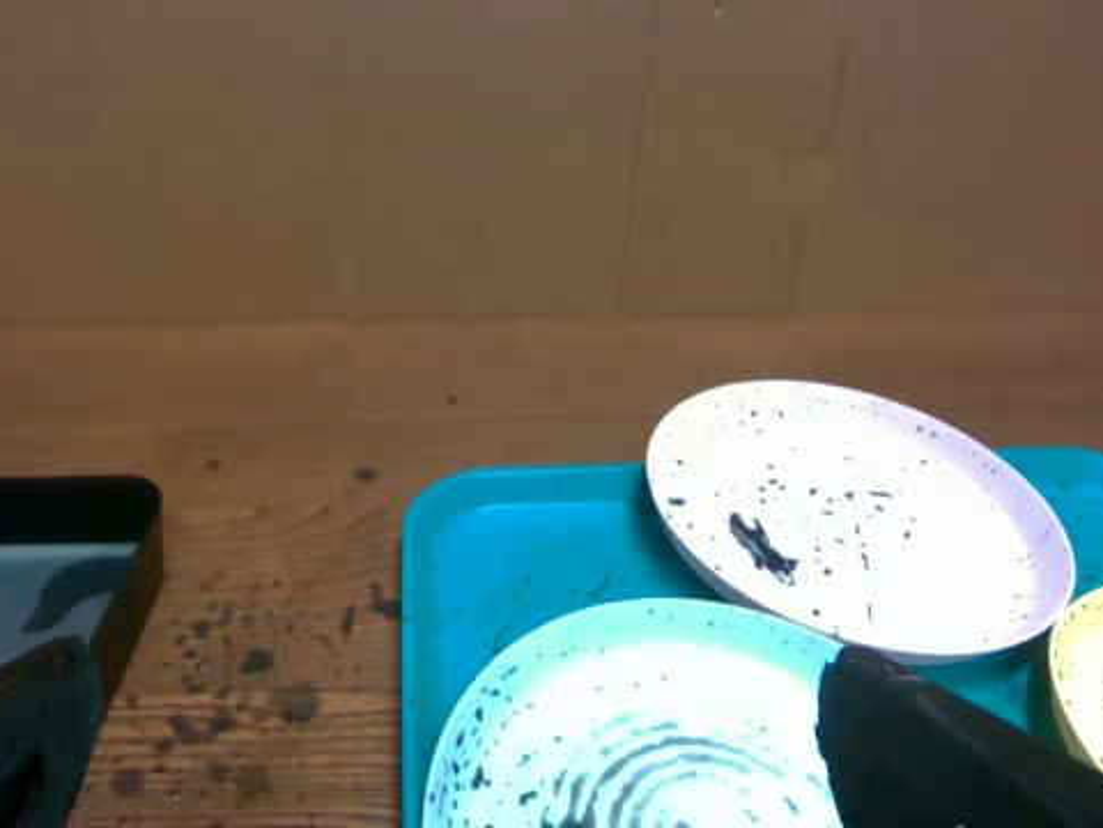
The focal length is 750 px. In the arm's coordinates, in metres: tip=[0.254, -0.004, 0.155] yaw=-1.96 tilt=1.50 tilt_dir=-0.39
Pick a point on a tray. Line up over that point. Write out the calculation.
Tray: at (536, 541)
Spot straight below the gripper: below the image
Offset right in the image ~ 0.041 m
Offset up in the image ~ 0.221 m
Image right, in the arm's axes = (cos(yaw), sin(yaw)) = (cos(-1.96), sin(-1.96)) = (-0.379, -0.925)
Image up, in the arm's axes = (-sin(yaw), cos(yaw)) = (0.925, -0.379)
Move = offset right * image right + offset up * image up = 0.041 * (-0.379, -0.925) + 0.221 * (0.925, -0.379) = (0.189, -0.122) m
Goal = tip + move = (0.254, -0.004) + (0.189, -0.122) = (0.443, -0.126) m
Distance to move = sqrt(0.189**2 + (-0.122)**2) = 0.225 m
Lined up already (within 0.02 m)? 0.225 >= 0.02, so no
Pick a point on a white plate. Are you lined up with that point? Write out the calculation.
White plate: at (924, 539)
Spot straight below the gripper: below the image
Offset right in the image ~ 0.225 m
Offset up in the image ~ 0.211 m
Image right, in the arm's axes = (cos(yaw), sin(yaw)) = (cos(-1.96), sin(-1.96)) = (-0.379, -0.925)
Image up, in the arm's axes = (-sin(yaw), cos(yaw)) = (0.925, -0.379)
Move = offset right * image right + offset up * image up = 0.225 * (-0.379, -0.925) + 0.211 * (0.925, -0.379) = (0.110, -0.288) m
Goal = tip + move = (0.254, -0.004) + (0.110, -0.288) = (0.364, -0.292) m
Distance to move = sqrt(0.110**2 + (-0.288)**2) = 0.308 m
Lined up (within 0.02 m)? 0.308 >= 0.02, so no
